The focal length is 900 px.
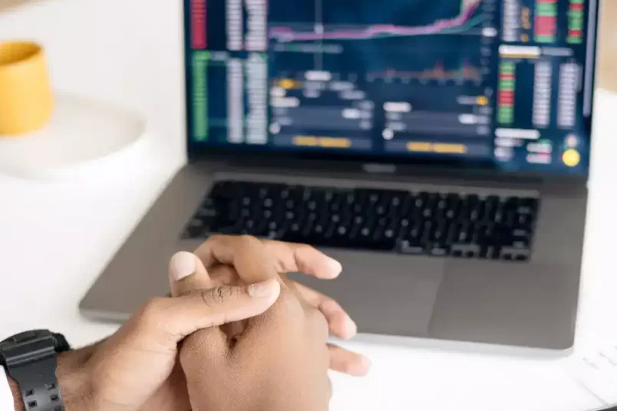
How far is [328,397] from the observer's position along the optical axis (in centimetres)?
77

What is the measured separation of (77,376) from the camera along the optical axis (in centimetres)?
80

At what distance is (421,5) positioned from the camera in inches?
42.8

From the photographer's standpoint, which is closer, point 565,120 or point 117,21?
point 565,120

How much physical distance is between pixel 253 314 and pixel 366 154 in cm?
41

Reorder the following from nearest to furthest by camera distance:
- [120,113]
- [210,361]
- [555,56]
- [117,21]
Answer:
[210,361]
[555,56]
[120,113]
[117,21]

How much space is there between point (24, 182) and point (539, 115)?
0.66 meters

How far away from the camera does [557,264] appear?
3.11ft

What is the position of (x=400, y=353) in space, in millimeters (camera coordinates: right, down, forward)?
(88, 142, 856)

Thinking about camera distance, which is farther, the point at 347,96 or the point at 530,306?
the point at 347,96

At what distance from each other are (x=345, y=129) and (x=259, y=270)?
331mm

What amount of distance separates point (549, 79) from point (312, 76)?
0.94 ft

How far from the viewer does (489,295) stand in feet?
2.95

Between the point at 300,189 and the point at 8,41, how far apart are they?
0.52 metres

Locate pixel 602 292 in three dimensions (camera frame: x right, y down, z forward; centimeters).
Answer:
(30, 9, 93)

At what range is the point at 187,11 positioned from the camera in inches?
44.5

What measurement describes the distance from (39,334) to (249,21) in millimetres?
500

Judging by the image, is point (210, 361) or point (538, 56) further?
point (538, 56)

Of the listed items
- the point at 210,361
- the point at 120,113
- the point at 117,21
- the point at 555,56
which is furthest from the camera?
the point at 117,21

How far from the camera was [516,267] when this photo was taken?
3.09 feet

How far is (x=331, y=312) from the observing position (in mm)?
845

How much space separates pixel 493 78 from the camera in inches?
42.6

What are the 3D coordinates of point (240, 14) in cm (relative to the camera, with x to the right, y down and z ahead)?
(-8, -24, 113)
